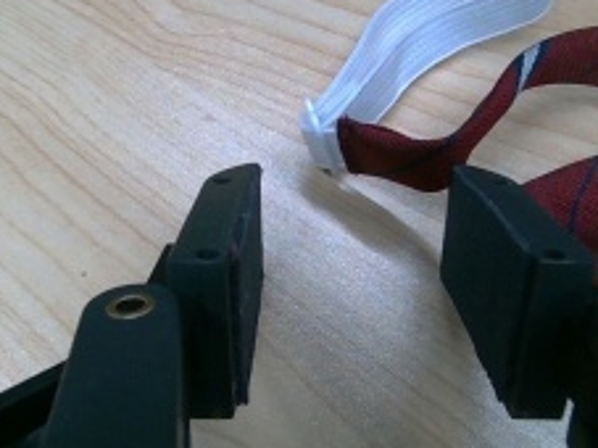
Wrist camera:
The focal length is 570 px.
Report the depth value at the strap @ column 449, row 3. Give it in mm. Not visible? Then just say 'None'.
approximately 138mm
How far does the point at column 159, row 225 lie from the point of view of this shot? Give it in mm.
approximately 117mm
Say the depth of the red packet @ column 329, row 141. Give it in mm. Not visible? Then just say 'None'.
None
